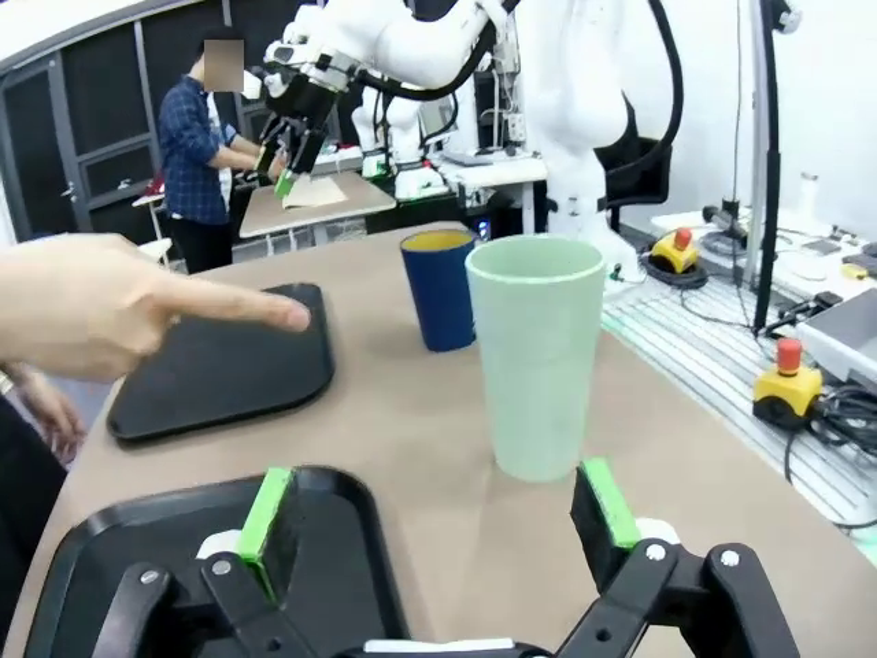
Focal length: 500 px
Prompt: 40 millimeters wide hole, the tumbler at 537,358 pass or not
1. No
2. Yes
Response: 1

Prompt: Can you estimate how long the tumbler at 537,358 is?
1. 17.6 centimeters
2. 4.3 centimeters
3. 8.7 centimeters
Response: 1

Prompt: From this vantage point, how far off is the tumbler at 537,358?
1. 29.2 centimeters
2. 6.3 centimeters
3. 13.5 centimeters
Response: 1

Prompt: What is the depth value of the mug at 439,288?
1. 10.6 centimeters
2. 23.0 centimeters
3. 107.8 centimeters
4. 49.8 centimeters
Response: 4

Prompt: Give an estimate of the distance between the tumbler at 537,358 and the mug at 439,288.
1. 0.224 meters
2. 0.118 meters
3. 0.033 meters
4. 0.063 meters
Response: 1

